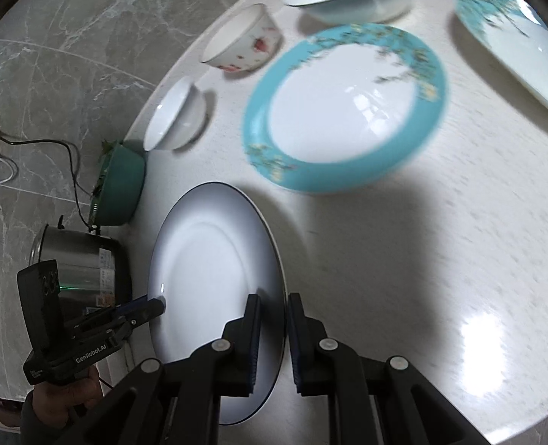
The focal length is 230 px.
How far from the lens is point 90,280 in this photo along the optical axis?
30.2 centimetres

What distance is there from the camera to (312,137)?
18.4 cm

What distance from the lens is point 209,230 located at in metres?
0.18

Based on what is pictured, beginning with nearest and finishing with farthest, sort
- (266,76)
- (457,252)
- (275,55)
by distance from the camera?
(457,252) < (266,76) < (275,55)

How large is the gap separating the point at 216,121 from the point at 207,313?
0.808 feet

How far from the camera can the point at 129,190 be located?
399mm

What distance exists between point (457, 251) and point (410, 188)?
0.05 metres

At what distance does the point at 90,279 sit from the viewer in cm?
30.2

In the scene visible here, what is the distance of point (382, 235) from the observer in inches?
5.29

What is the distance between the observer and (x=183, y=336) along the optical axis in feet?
0.60

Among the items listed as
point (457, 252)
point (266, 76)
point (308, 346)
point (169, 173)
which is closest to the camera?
point (308, 346)

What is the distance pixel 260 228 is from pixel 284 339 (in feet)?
0.21

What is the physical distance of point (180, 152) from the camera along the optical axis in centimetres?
33.9

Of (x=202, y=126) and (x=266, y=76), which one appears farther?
(x=202, y=126)

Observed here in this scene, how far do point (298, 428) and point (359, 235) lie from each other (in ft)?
0.53

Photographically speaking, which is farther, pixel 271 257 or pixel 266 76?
pixel 266 76

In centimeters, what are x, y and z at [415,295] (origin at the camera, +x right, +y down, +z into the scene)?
(8.4, 4.1, 11.3)

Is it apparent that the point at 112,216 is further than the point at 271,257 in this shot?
Yes

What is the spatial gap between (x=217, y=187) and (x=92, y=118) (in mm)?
450

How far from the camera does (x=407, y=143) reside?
0.405 ft

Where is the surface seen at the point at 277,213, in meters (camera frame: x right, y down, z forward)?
(0.003, -0.007, 0.190)

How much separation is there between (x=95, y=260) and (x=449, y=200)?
0.49 metres

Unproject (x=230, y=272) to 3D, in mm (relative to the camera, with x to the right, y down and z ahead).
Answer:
(-30, 35, 156)
